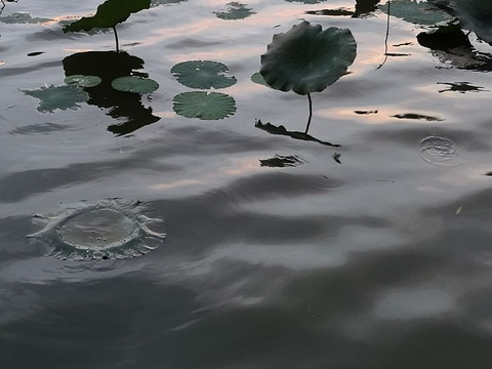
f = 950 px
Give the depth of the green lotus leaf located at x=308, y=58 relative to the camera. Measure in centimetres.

365.3

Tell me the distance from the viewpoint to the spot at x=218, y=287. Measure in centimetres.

280.2

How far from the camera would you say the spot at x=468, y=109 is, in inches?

145.5

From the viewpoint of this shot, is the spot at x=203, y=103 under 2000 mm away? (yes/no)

No.

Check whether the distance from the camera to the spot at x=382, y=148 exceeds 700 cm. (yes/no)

No.

